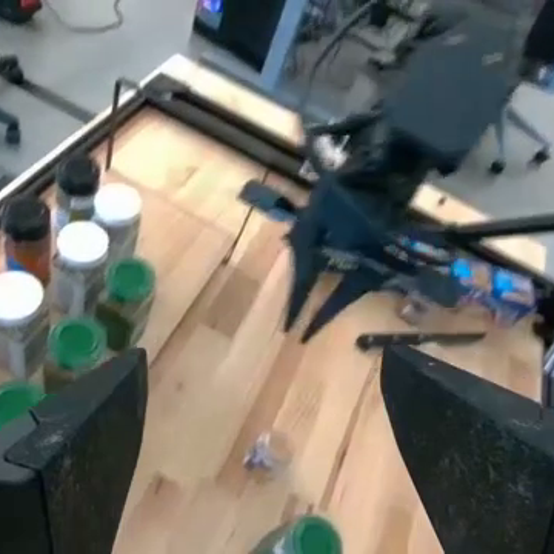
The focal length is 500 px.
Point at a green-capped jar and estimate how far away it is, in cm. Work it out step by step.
Pixel: (130, 276)
Endpoints: (103, 298), (150, 310)
Size in the image = √((150 − 103)² + (310 − 298)²) = 49 px
Real size ≈ 4.6 cm
Distance = focal length × real size ÷ size in the image = 500 × 4.6 ÷ 49 = 46.9 cm
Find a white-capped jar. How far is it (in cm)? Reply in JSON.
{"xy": [17, 322], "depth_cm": 39.5}
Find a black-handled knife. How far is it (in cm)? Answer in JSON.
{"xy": [370, 340], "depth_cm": 64.9}
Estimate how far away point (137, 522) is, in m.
0.464
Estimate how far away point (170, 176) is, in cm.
75.4
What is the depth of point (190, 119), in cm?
82.5
